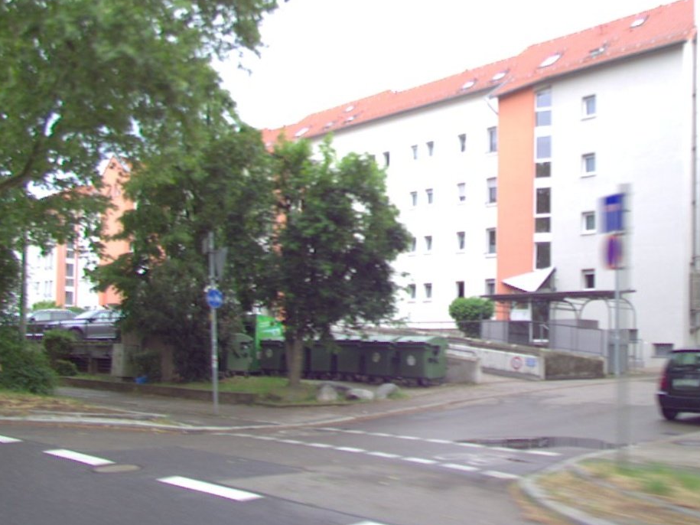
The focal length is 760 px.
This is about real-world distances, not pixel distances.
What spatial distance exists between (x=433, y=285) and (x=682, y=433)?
98.0 ft

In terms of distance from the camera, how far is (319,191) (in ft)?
62.1

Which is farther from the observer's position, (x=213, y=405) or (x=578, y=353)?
(x=578, y=353)

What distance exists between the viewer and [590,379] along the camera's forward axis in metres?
26.0

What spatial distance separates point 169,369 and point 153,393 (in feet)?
14.5

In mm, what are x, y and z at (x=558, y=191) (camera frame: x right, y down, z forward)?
(10036, -3356, 36080)

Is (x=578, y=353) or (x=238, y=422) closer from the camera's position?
(x=238, y=422)

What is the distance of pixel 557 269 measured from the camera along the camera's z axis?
35727 millimetres

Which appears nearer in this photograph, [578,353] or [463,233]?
[578,353]

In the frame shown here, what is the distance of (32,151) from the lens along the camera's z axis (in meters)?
16.7

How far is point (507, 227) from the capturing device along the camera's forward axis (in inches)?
1470

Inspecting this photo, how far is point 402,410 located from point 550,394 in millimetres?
5338

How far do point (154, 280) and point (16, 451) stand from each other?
13.4 metres

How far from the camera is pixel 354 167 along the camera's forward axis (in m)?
19.0

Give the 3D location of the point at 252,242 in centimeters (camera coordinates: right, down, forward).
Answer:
(-237, -46, 1951)

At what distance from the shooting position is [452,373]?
2250cm

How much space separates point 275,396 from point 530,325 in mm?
16188

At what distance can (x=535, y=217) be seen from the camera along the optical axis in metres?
37.0

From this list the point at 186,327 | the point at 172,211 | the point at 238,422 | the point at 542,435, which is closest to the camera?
the point at 542,435

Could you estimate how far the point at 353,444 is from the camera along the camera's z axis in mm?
12076

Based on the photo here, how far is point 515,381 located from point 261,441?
13492 millimetres

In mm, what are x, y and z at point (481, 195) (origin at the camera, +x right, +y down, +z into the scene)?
(7162, -3531, 41096)

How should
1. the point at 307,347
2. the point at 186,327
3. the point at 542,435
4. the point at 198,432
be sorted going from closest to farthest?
the point at 542,435
the point at 198,432
the point at 307,347
the point at 186,327
